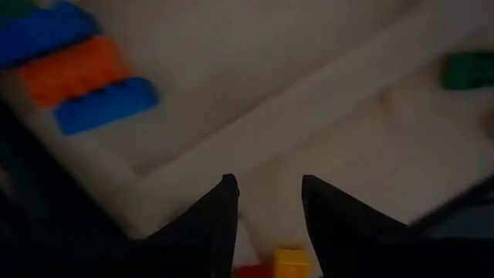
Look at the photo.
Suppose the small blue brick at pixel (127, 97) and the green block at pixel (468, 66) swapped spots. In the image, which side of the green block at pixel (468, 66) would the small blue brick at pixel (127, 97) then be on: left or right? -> right
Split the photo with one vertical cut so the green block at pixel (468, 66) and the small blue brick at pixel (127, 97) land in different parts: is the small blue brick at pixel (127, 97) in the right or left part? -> left
